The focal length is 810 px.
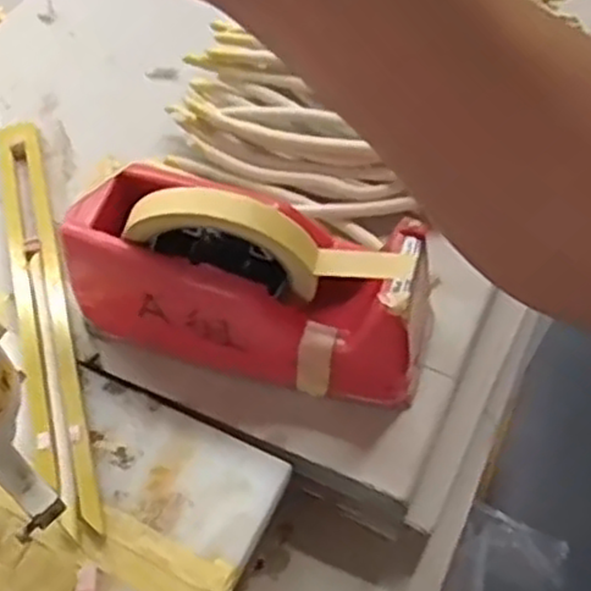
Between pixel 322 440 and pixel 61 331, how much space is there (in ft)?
0.563

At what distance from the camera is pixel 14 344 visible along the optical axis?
1.625ft

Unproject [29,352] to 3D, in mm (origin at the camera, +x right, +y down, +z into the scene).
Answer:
(-160, 34, 483)

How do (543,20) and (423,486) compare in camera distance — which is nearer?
(543,20)

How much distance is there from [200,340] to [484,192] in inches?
8.96

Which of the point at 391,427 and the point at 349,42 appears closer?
the point at 349,42

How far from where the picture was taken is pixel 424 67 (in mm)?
226

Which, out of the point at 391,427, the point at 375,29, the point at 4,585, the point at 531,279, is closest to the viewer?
the point at 375,29

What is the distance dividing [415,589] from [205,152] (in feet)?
1.013

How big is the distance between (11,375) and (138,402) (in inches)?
6.59

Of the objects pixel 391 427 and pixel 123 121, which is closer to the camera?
pixel 391 427

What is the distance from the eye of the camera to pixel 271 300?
423 mm

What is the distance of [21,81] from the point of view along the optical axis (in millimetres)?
615

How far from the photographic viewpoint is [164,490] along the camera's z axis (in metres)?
0.442

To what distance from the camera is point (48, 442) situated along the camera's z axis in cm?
44.7

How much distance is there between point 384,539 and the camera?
485 millimetres

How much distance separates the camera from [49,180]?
563 mm

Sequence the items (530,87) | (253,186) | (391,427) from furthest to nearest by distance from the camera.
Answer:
(253,186), (391,427), (530,87)

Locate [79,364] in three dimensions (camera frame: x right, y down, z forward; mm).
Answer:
(-130, 42, 485)

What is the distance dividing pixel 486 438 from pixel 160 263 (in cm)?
23.9

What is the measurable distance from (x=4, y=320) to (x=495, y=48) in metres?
0.375

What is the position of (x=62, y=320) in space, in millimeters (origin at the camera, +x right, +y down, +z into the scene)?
(-143, 15, 493)

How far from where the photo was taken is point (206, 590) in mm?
414
